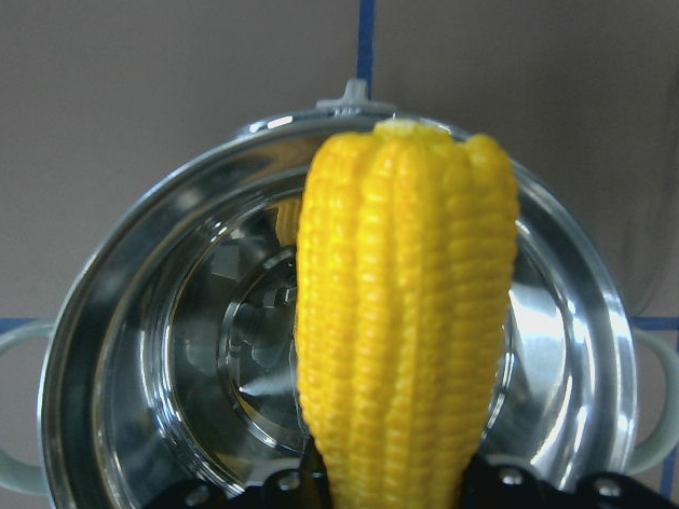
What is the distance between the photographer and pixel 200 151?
0.32 metres

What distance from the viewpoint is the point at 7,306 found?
0.32m

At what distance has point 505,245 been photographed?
103 mm

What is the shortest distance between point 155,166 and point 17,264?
0.346ft

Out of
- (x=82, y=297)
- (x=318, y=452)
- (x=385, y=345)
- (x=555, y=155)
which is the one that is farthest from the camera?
(x=555, y=155)

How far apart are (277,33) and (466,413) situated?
0.28 meters

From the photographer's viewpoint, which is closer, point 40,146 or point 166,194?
point 166,194

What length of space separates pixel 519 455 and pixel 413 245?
0.15 m

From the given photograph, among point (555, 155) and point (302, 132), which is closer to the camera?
point (302, 132)

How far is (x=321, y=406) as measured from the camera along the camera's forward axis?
112 mm

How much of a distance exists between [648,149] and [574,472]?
24.7cm

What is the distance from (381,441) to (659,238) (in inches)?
13.18

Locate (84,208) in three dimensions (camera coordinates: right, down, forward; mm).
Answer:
(-160, -29, 315)

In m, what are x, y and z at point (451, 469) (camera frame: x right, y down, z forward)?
(0.026, 0.049, 0.113)

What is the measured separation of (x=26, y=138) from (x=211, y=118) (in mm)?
112

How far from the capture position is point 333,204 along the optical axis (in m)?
0.10

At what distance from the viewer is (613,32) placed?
1.108 feet

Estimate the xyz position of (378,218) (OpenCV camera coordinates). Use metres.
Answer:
(0.008, -0.007, 0.098)

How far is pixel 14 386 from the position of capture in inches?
12.62

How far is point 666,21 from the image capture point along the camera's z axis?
34.1 cm

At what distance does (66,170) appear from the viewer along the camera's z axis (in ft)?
1.02

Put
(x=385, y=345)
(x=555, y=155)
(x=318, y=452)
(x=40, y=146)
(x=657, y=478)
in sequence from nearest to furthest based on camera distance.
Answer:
(x=385, y=345)
(x=318, y=452)
(x=40, y=146)
(x=555, y=155)
(x=657, y=478)

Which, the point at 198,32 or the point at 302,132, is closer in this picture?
the point at 302,132
